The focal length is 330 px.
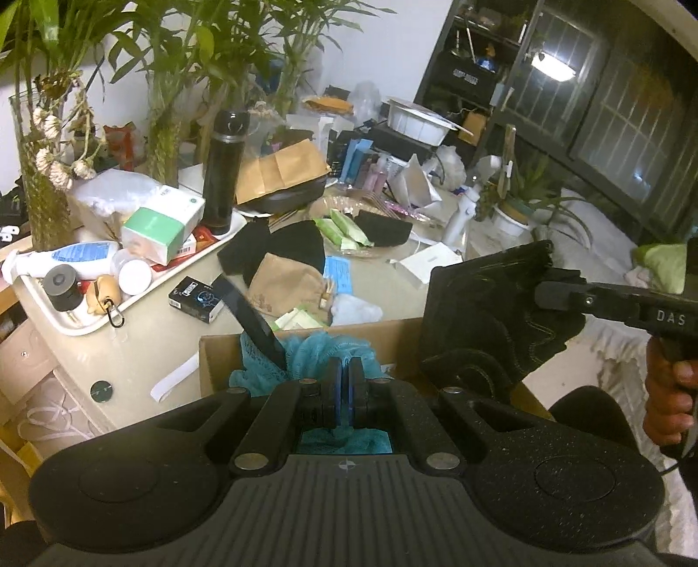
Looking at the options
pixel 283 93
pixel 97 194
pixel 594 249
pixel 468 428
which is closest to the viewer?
pixel 468 428

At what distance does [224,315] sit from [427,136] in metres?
0.867

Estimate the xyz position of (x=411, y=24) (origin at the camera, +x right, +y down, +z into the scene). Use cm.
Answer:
(30.9, -125.0, 111.7)

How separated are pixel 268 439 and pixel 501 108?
160.3 cm

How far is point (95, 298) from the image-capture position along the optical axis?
0.332 metres

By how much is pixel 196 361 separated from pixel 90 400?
15.5 centimetres

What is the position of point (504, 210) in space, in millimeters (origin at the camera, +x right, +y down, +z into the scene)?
(898, -451, 1626)

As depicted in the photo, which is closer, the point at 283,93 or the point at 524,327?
the point at 524,327

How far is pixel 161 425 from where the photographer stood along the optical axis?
2.71 inches

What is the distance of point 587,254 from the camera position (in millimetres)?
1452

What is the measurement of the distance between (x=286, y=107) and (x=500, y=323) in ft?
2.967

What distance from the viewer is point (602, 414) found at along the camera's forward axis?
264mm

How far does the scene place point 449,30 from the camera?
107.5cm

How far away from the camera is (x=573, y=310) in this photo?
174 mm

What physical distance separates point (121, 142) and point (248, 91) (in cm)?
38.8

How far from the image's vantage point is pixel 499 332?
21.0 centimetres

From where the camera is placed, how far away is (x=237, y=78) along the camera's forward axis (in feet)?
1.996

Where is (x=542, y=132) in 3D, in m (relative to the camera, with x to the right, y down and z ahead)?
(1.380, -1.102, 1.760)

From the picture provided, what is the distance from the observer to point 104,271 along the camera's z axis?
383mm

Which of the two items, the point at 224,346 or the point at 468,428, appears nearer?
the point at 468,428

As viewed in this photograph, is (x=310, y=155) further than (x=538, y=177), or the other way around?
(x=538, y=177)

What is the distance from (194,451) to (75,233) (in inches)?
23.00

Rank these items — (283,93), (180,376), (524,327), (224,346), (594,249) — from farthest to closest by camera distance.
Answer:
1. (594,249)
2. (283,93)
3. (180,376)
4. (224,346)
5. (524,327)
